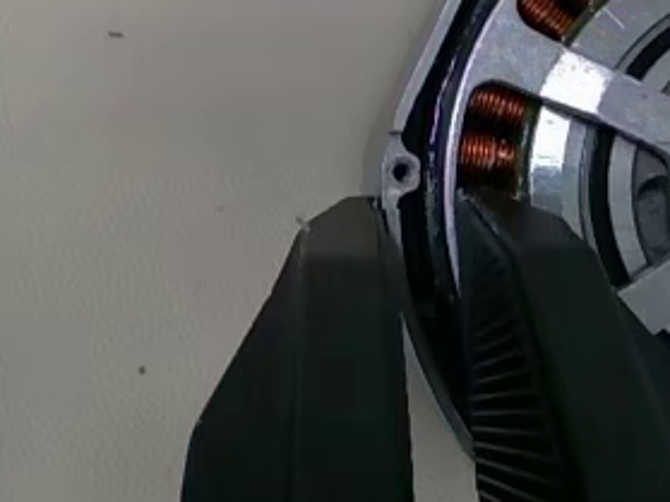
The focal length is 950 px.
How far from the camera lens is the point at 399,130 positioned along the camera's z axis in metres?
0.114

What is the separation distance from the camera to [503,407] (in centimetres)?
7.7

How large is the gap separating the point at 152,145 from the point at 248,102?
0.53 inches

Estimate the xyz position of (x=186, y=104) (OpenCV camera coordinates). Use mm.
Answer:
(-19, -19, 120)

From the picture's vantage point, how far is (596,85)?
10.1cm

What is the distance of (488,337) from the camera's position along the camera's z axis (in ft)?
0.271

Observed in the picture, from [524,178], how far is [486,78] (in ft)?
0.039

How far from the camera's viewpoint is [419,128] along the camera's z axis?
4.49 inches

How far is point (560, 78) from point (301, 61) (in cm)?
3.6

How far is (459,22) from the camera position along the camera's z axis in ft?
0.362

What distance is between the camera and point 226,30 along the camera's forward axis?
121 mm

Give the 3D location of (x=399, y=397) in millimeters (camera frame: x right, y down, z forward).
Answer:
(4, 10, 67)

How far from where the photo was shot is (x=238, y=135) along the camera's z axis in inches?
4.78

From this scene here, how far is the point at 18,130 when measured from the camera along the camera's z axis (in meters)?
0.116

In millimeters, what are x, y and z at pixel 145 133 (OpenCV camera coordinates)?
(-24, -15, 119)

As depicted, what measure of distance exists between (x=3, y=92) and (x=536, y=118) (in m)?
0.065

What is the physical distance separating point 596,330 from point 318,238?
0.081ft

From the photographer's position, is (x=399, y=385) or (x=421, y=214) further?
(x=421, y=214)
